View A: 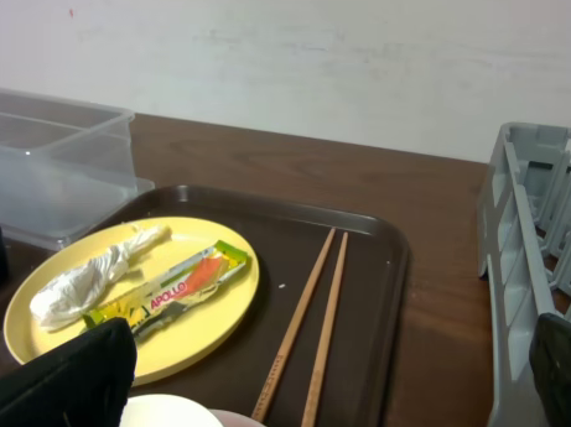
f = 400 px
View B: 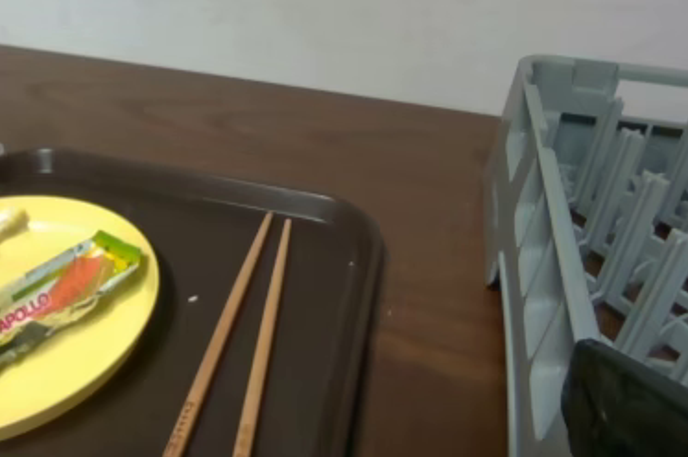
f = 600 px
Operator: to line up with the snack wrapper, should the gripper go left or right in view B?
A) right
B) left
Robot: B
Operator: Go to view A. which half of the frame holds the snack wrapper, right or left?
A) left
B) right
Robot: A
